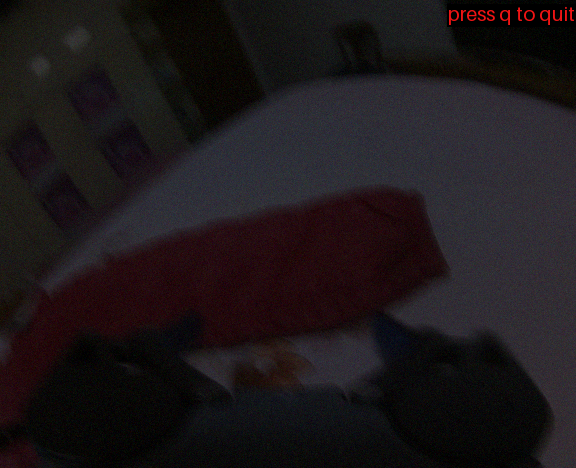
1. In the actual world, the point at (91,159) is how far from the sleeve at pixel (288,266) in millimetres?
2428
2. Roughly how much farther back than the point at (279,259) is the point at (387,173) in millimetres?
35
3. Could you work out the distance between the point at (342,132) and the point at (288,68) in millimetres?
2705
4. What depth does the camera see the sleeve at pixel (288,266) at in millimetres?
212
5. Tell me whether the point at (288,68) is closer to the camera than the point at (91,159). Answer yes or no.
no
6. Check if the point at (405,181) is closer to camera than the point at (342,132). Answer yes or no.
yes
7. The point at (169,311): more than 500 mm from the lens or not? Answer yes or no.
no
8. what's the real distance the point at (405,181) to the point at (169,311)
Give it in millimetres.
252
